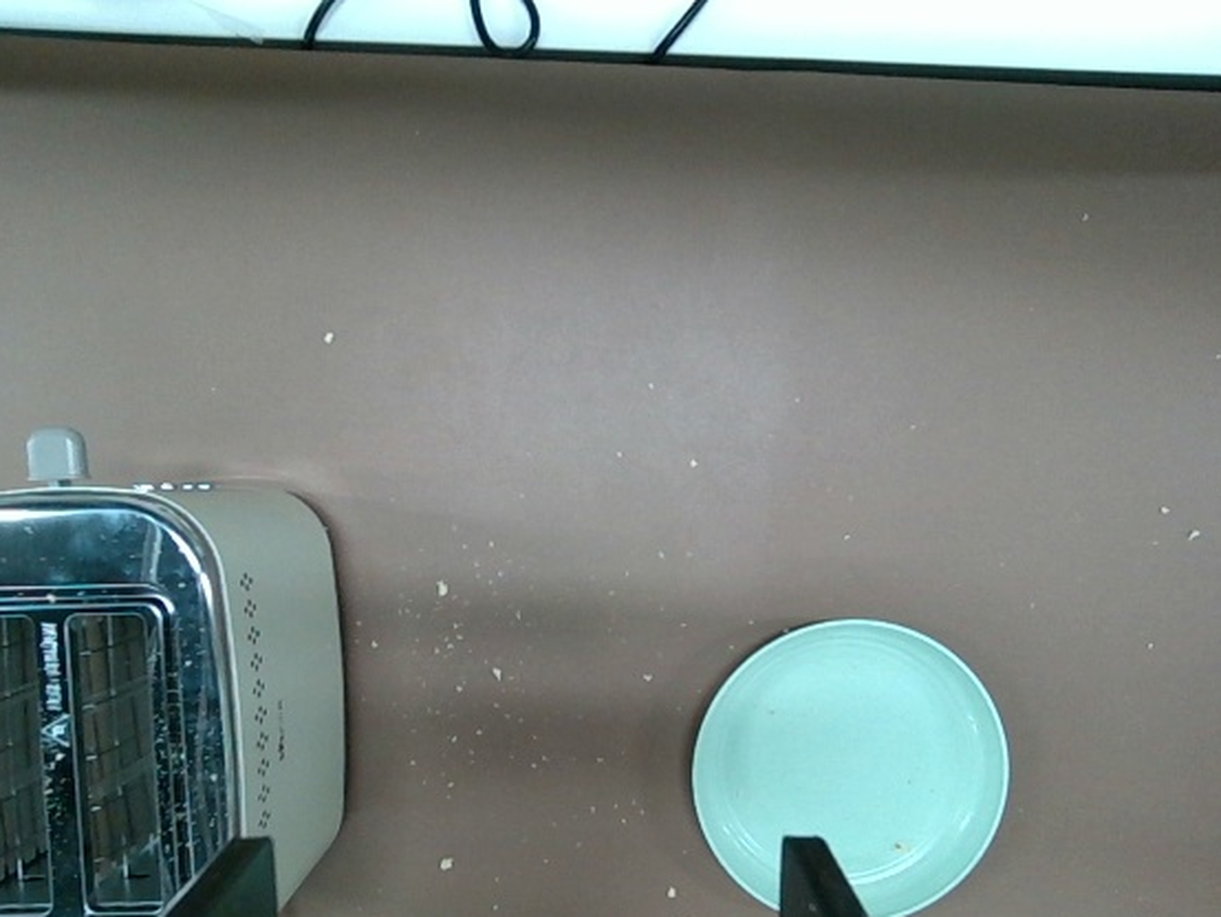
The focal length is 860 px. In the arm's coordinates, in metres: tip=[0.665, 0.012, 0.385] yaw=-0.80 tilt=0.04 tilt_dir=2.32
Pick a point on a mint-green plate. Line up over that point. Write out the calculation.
Mint-green plate: pixel (854, 732)
Where the gripper would land: (594, 574)
Error right in the picture ≈ 0.166 m
Error up in the picture ≈ -0.105 m
Picture right, in the arm's axes = (cos(yaw), sin(yaw)) = (cos(-0.80), sin(-0.80)) = (0.697, -0.717)
Picture up, in the arm's axes = (-sin(yaw), cos(yaw)) = (0.717, 0.697)
Move = error right × picture right + error up × picture up = 0.166 × (0.697, -0.717) + (-0.105) × (0.717, 0.697) = (0.040, -0.192) m
Target = tip + move = (0.665, 0.012) + (0.040, -0.192) = (0.705, -0.180) m
Distance to move = √(0.040² + (-0.192)²) = 0.196 m
Lined up to begin with (within 0.02 m)? 0.196 ≥ 0.02, so no
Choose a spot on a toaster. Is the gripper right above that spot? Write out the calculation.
Toaster: pixel (120, 655)
Where the gripper would land: (594, 574)
Error right in the picture ≈ -0.225 m
Error up in the picture ≈ -0.015 m
Picture right, in the arm's axes = (cos(yaw), sin(yaw)) = (cos(-0.80), sin(-0.80)) = (0.697, -0.717)
Picture up, in the arm's axes = (-sin(yaw), cos(yaw)) = (0.717, 0.697)
Move = error right × picture right + error up × picture up = -0.225 × (0.697, -0.717) + (-0.015) × (0.717, 0.697) = (-0.168, 0.151) m
Target = tip + move = (0.665, 0.012) + (-0.168, 0.151) = (0.497, 0.163) m
Distance to move = √((-0.168)² + 0.151²) = 0.226 m
Lined up (within 0.02 m)? 0.226 ≥ 0.02, so no
